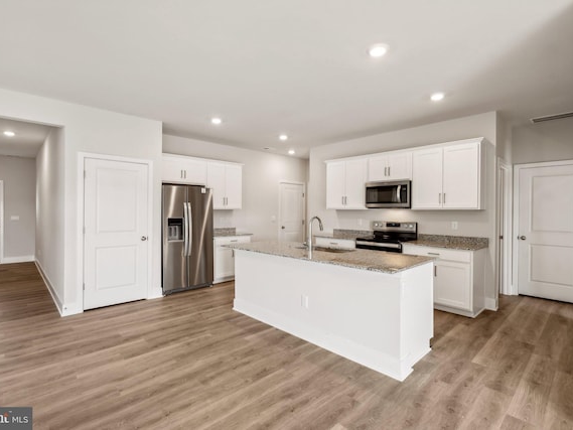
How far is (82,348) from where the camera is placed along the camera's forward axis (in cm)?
296

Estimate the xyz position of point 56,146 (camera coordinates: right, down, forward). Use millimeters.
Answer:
(-3174, -946, 4382)

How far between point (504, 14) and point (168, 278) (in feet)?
15.6

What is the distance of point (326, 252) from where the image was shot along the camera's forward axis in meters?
3.25

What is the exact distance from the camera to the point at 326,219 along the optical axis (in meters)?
6.14

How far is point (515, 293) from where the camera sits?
482cm

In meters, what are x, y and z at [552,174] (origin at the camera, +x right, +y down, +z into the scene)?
(3.75, -0.57, 4.51)

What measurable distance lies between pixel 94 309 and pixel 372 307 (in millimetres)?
3528

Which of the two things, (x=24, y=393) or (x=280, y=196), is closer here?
(x=24, y=393)

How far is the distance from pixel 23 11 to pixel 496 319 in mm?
5248

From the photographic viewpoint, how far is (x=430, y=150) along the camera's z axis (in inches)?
170

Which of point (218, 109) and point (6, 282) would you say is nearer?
point (218, 109)

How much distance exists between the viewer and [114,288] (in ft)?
14.0

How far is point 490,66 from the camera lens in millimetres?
2847

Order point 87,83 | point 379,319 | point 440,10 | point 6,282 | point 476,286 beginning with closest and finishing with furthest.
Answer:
1. point 440,10
2. point 379,319
3. point 87,83
4. point 476,286
5. point 6,282

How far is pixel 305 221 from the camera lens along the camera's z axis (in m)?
7.67

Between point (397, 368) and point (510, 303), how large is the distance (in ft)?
9.68

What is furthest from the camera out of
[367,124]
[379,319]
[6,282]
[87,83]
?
[6,282]

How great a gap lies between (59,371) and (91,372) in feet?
0.85

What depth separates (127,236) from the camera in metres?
4.35

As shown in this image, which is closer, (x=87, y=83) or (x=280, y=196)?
(x=87, y=83)

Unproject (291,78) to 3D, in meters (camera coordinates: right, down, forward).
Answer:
(0.05, -1.34, 3.12)

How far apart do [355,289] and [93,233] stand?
338 cm
